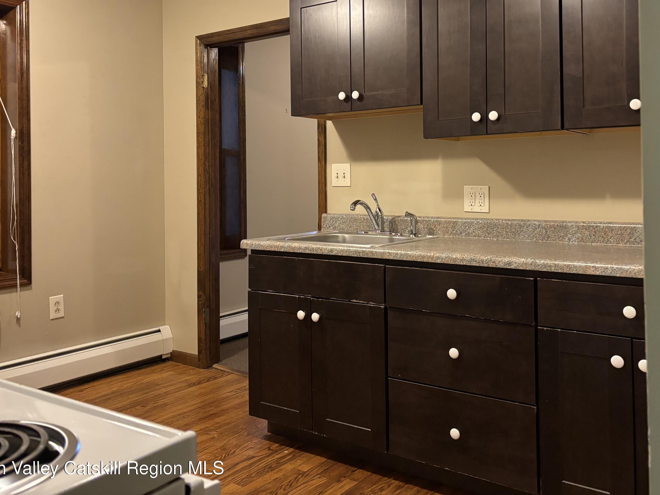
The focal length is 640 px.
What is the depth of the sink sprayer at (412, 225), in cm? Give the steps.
Endpoints: (408, 211), (415, 236)
True span: about 12.7 cm
Span in pixels = sqrt((415 - 408)^2 + (236 - 211)^2) = 26 px
Distance = focal length * true span / span in pixels = 640 * 12.7 / 26 = 312.6 cm
